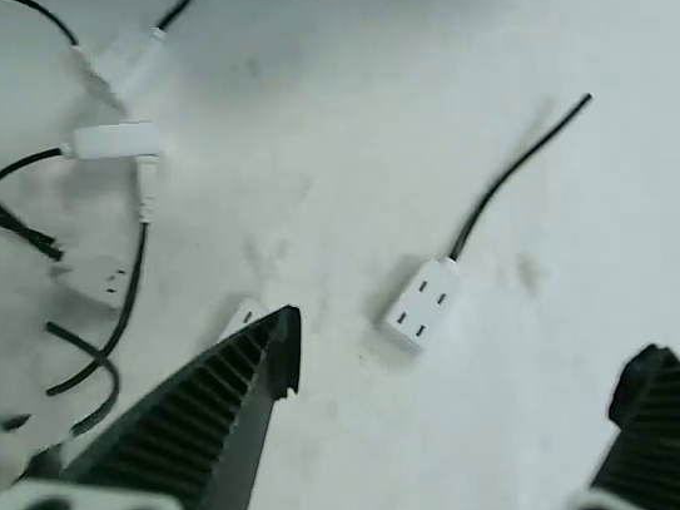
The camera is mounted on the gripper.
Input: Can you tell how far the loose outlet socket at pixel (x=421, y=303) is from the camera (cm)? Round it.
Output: 31 centimetres.
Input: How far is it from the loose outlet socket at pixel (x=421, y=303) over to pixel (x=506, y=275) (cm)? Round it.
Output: 6 centimetres.
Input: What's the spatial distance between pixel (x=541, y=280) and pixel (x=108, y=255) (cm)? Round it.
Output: 26 centimetres.
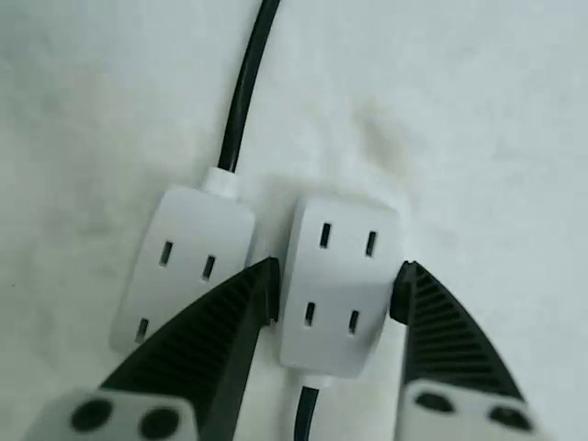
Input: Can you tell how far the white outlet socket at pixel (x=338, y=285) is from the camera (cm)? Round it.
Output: 11 centimetres.
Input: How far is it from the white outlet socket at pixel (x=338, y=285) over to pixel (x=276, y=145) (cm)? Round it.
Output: 4 centimetres.
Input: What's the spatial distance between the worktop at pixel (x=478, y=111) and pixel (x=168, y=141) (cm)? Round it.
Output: 9 centimetres.
